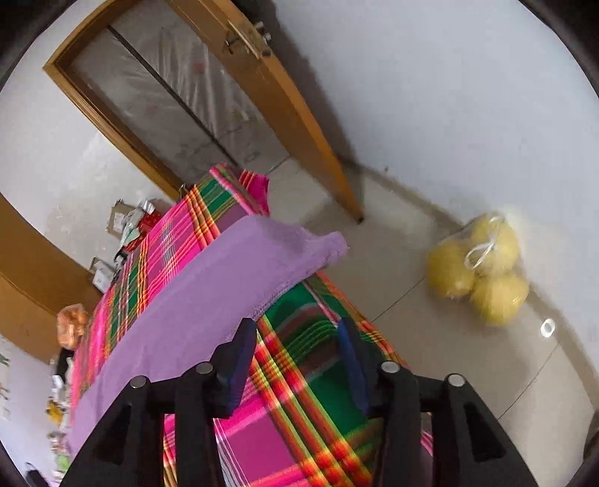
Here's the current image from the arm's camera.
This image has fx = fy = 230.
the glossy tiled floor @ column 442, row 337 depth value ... 61.5 cm.
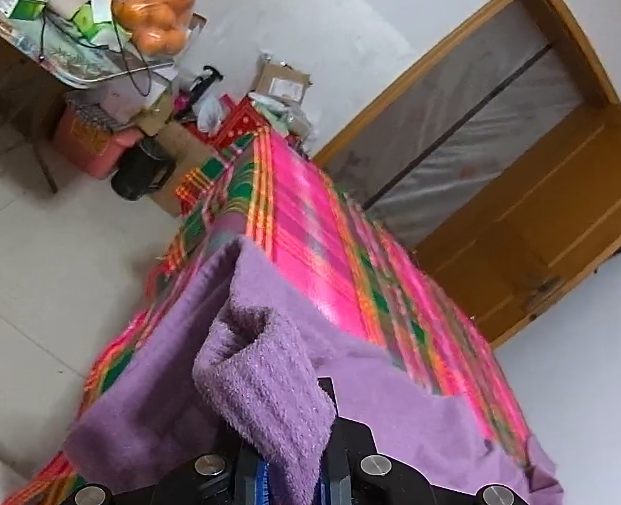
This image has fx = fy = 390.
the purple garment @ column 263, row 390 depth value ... 8.5 cm.
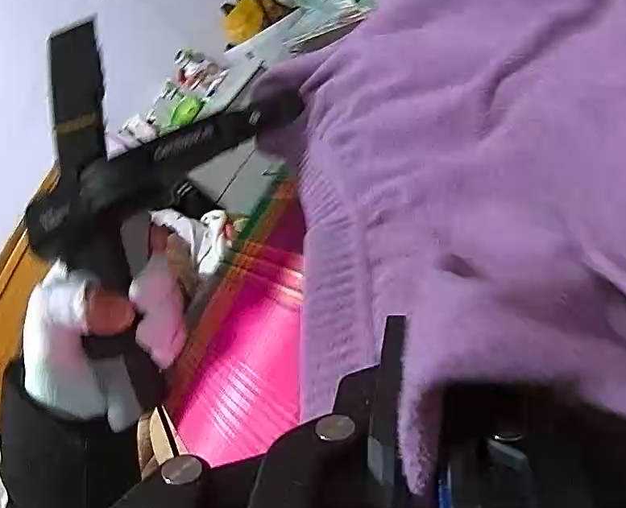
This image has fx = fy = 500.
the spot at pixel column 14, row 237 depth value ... 139.8 cm.
